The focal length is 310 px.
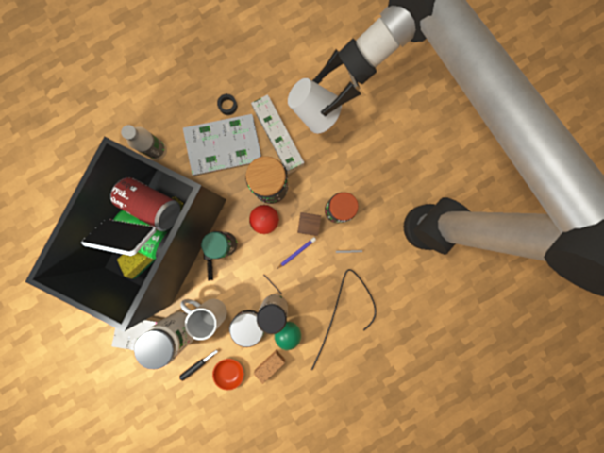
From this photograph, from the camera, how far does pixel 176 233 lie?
580 millimetres

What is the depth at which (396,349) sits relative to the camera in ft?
2.611

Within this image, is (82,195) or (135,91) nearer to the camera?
(82,195)

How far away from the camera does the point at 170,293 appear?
0.728 meters

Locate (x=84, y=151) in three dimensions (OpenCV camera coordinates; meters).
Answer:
(-0.551, -0.190, 0.793)

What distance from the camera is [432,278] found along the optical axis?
0.804m

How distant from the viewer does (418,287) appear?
802 millimetres

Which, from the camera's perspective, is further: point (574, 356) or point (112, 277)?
point (574, 356)

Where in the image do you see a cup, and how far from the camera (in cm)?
[312,104], 60.8 cm

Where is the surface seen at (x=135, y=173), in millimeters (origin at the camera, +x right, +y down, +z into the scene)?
(-378, -121, 710)

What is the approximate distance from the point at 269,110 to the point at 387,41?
1.079 feet

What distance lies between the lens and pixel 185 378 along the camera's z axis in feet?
2.521

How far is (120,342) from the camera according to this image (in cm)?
75.3

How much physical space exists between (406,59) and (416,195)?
1.176ft

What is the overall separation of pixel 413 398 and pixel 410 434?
8.9cm

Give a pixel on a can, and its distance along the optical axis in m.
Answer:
(273,314), 0.670 m

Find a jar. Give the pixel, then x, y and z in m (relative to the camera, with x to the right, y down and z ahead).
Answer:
(267,179), at (-0.072, -0.098, 0.653)

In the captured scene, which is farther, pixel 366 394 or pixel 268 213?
pixel 366 394

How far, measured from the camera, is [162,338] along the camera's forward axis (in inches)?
25.04

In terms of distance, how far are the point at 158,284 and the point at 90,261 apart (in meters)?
0.220
